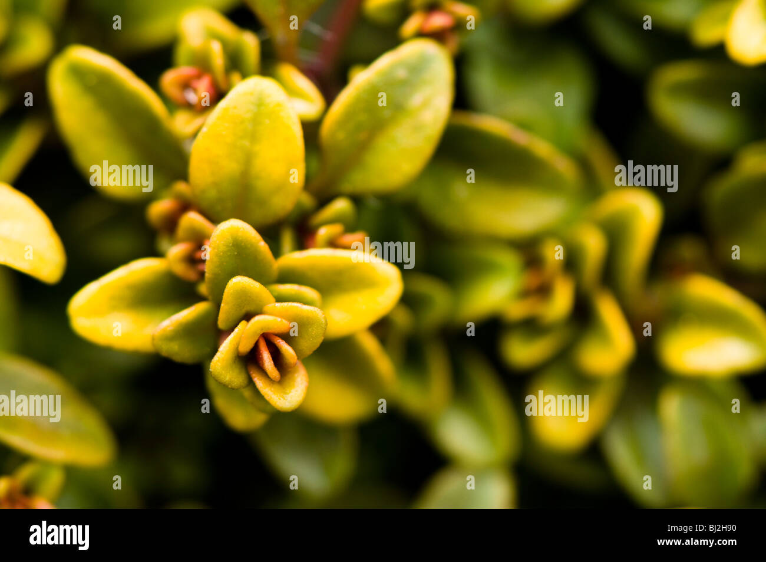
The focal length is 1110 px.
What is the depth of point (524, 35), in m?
0.08
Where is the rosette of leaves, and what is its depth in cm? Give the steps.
Location: (270, 204)
Edge pixels: (217, 104), (349, 475)
Span in pixels = √((349 - 217)² + (475 - 104)²) = 394 px
Actual span ≈ 2.2 cm
Depth = focal length · actual span / span in pixels = 1110 · 2.2 / 394 = 6.2 cm
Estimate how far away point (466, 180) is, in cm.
7.3
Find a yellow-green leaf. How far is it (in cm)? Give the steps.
Location: (495, 181)
Edge pixels: (422, 173), (578, 190)
Span in pixels = √((578 - 422)² + (190 - 173)²) = 157 px
Actual span ≈ 1.0 cm
Depth = focal length · actual span / span in pixels = 1110 · 1.0 / 157 = 7.1 cm
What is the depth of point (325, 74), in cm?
7.1
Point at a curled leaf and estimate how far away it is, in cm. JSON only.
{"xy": [249, 155], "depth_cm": 6.0}
